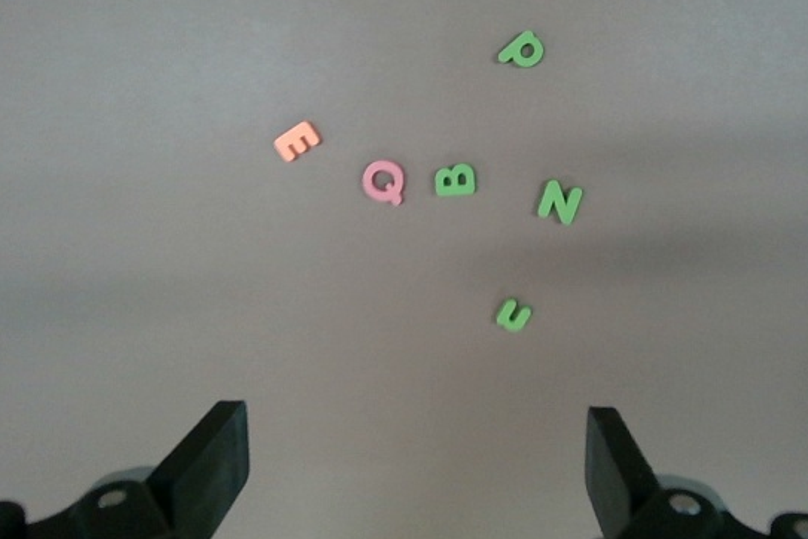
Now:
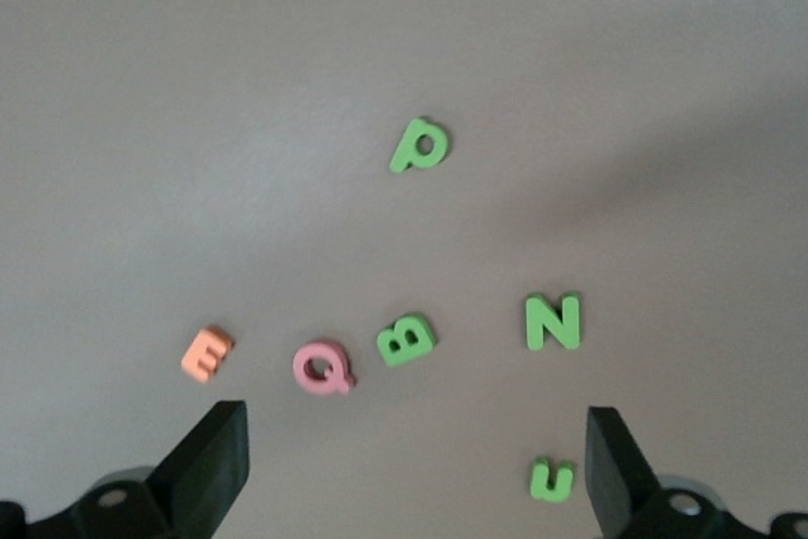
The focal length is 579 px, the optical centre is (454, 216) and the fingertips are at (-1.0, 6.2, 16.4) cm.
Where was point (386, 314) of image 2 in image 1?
[448, 158]
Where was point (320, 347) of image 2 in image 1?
[390, 165]
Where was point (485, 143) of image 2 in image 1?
[565, 66]
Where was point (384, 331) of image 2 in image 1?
[444, 169]
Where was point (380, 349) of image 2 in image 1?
[436, 180]
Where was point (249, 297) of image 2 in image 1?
[349, 110]
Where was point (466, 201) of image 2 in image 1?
[536, 99]
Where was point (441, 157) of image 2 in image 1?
[534, 63]
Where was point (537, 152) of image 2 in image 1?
[595, 85]
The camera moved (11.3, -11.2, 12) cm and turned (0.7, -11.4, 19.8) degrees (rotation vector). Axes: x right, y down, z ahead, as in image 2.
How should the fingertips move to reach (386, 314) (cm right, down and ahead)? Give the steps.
Same point in image 1: (448, 158)
Lens distortion: small
With the camera's turn undone = (448, 158) rotated by (-0.7, 11.4, -19.8) degrees = (544, 150)
Parallax in y = 150 - 314 = -164 px
Pixels from centre = 150 - 216 = -66 px
Depth = (focal length * move down - pixels from centre * move ahead) / parallax = (579 * (-11.2) - (-66) * 12) / (-164) = (-6484.8 - (-792)) / (-164) = -5692.8 / (-164) = 34.7 cm
Right of the camera = (x - centre x) * depth / focal length = (386 - 454) * 34.7 / 579 = -4.1 cm
Down from the camera = (y - centre y) * depth / focal length = (314 - 216) * 34.7 / 579 = 5.9 cm
From the fingertips = (right, down, depth) - fingertips = (-4.1, 5.9, 34.7) - (-1.0, 6.2, 16.4) = (-3.1, -0.3, 18.3) cm
Between the fingers? no
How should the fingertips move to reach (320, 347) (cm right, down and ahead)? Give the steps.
Same point in image 1: (390, 165)
Lens distortion: small
With the camera's turn undone = (390, 165) rotated by (-0.7, 11.4, -19.8) degrees = (491, 177)
Parallax in x = 491 - 320 = 171 px
Pixels from centre = 491 - 454 = 37 px
Depth = (focal length * move right - pixels from centre * move ahead) / parallax = (579 * 11.3 - 37 * 12) / 171 = (6542.7 - 444) / 171 = 6098.7 / 171 = 35.7 cm
Right of the camera = (x - centre x) * depth / focal length = (320 - 454) * 35.7 / 579 = -8.3 cm
Down from the camera = (y - centre y) * depth / focal length = (347 - 216) * 35.7 / 579 = 8.1 cm
From the fingertips = (right, down, depth) - fingertips = (-8.3, 8.1, 35.7) - (-1.0, 6.2, 16.4) = (-7.3, 1.9, 19.3) cm
Between the fingers? no
